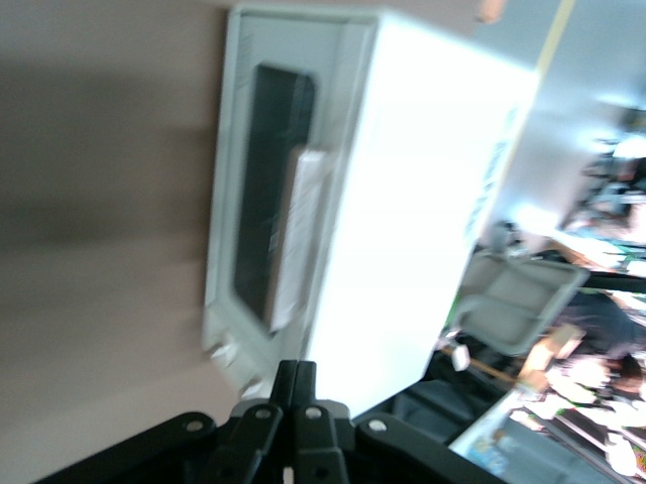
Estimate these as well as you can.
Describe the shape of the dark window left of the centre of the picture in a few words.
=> Long rectangle with rounded corners
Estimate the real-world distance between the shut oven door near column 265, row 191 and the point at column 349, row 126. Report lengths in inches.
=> 7.1
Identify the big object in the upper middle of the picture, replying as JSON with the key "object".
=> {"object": "white box-shaped appliance"}
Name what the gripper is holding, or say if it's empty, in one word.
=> Empty
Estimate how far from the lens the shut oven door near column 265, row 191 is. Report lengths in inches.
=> 15.8
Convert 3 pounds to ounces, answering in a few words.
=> 48 ounces
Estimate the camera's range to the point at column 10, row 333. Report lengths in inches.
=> 13.7
